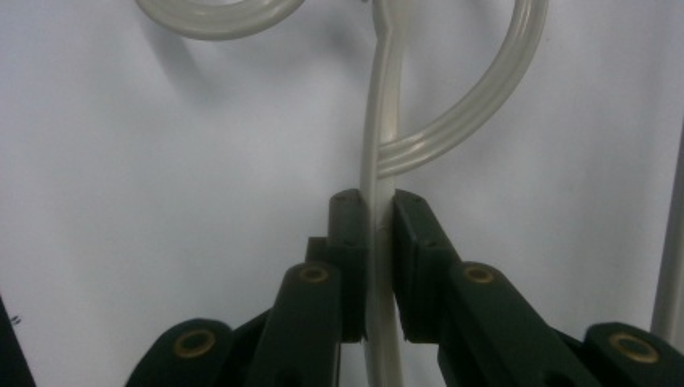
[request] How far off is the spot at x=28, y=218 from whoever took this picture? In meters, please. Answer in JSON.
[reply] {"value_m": 0.130}
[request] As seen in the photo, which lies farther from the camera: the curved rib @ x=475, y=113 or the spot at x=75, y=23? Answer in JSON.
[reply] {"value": "spot at x=75, y=23"}
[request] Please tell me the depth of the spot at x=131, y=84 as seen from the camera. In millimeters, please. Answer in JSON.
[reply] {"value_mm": 137}
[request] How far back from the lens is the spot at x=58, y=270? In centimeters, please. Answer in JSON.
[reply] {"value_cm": 12.7}
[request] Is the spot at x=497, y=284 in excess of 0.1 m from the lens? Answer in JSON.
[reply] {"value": false}
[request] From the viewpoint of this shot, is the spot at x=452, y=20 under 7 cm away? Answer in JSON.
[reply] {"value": false}
